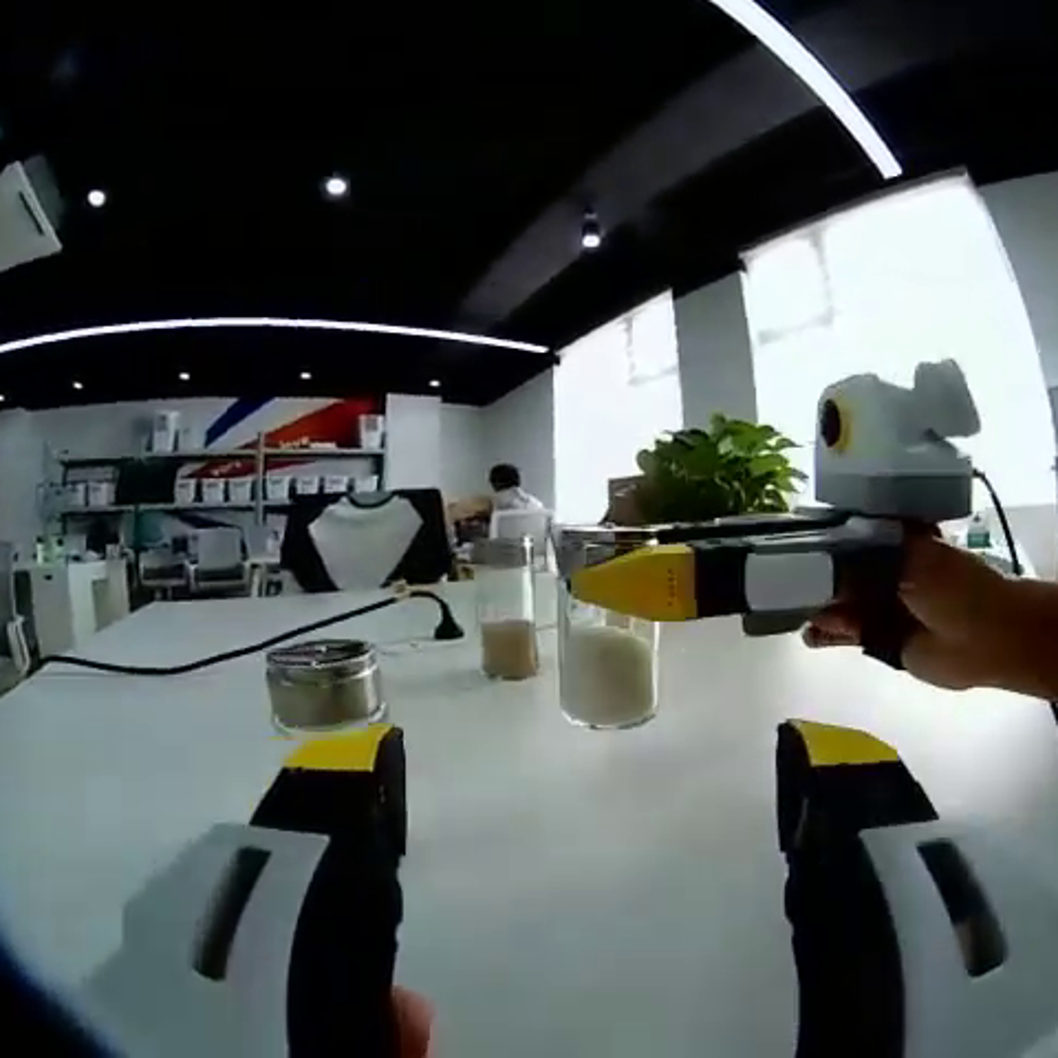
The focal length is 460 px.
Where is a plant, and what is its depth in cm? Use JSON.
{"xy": [717, 468], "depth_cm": 95.2}
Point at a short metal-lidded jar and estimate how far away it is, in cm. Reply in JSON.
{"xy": [325, 688], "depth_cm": 12.7}
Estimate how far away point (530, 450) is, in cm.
490.7
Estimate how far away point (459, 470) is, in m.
5.291
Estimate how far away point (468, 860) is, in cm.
14.3
